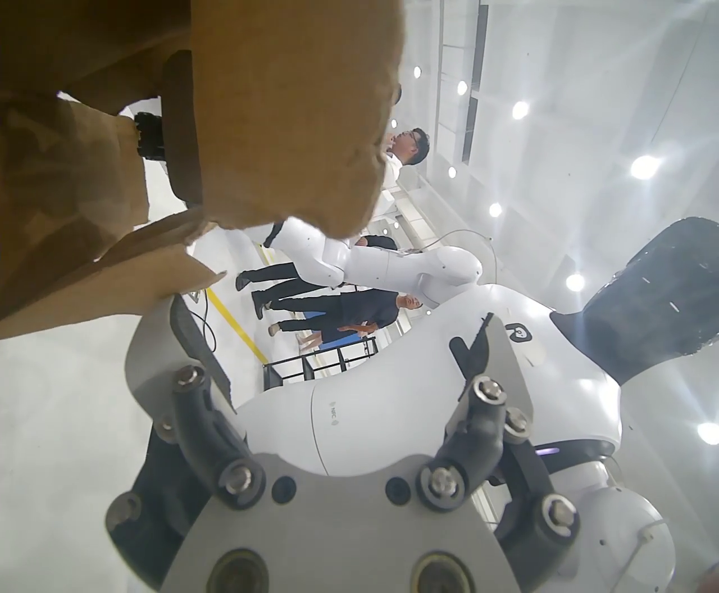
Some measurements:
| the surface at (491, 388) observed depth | 8 cm |
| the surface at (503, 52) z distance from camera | 305 cm |
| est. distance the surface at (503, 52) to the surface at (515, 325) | 445 cm |
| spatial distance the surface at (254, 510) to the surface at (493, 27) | 490 cm |
